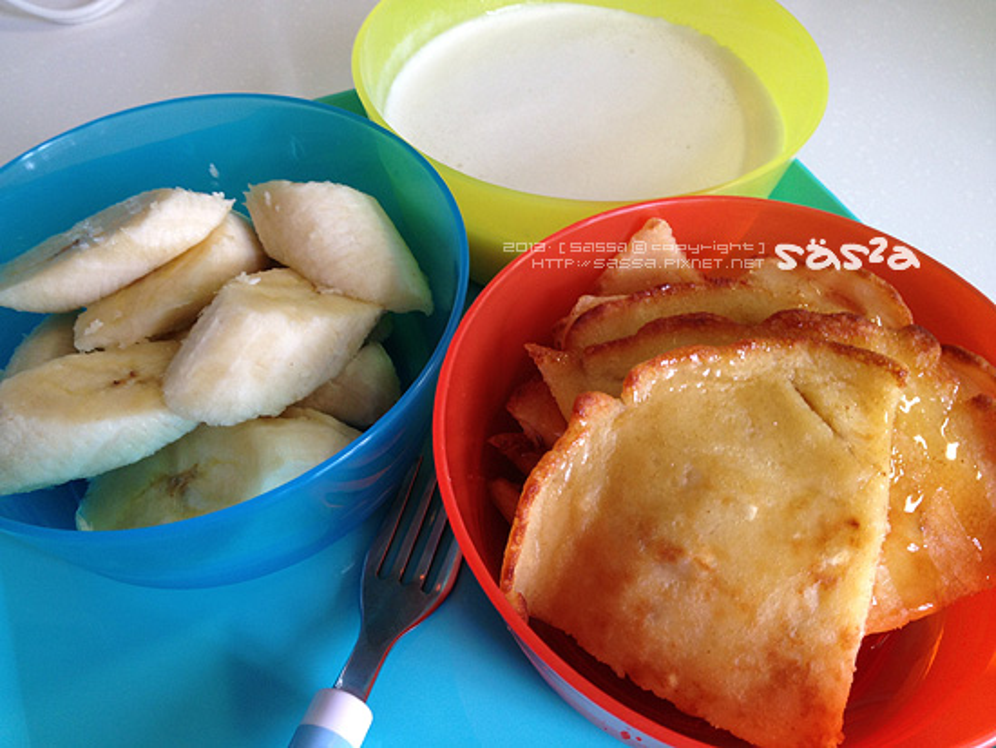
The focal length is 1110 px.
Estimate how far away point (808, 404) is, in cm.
23.4
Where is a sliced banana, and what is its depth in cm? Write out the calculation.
Location: (210, 469)
Endpoints: (76, 517), (352, 430)
Size in pixels = √((352 − 76)² + (517 − 430)²) = 289 px
True size ≈ 6.5 cm
Distance = focal length × true size ÷ size in pixels = 1110 × 6.5 ÷ 289 = 25.0 cm
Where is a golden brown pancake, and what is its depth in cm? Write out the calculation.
Location: (737, 303)
Endpoints: (560, 325), (893, 288)
Size in pixels = √((893 − 560)² + (325 − 288)²) = 335 px
True size ≈ 7.9 cm
Distance = focal length × true size ÷ size in pixels = 1110 × 7.9 ÷ 335 = 26.2 cm
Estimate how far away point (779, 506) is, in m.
0.225
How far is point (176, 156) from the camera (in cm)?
31.0
